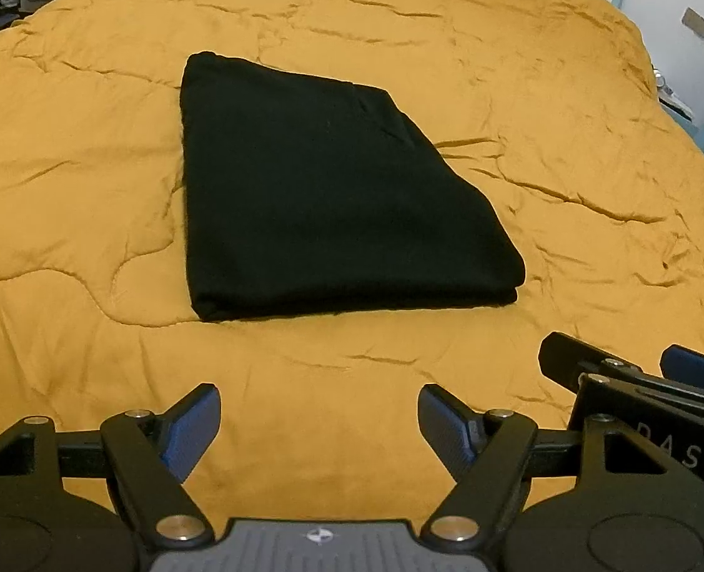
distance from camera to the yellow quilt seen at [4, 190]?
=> 28.7 cm
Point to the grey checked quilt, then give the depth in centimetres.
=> The camera can't see the grey checked quilt from here.
